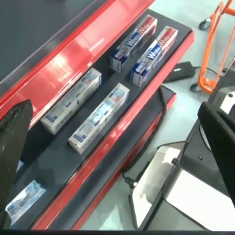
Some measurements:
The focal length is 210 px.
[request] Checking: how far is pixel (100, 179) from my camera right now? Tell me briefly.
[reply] About 92.3 centimeters.
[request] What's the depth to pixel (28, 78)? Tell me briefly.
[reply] Somewhere near 18.9 centimeters.
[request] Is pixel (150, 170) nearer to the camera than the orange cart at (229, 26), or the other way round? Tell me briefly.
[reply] Looks like pixel (150, 170).
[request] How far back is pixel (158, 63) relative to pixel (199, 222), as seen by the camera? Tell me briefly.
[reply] 45.4 centimeters.
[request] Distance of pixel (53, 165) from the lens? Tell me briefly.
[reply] Somewhere near 57.9 centimeters.
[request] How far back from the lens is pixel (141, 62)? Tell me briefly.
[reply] 69.2 centimeters or so.
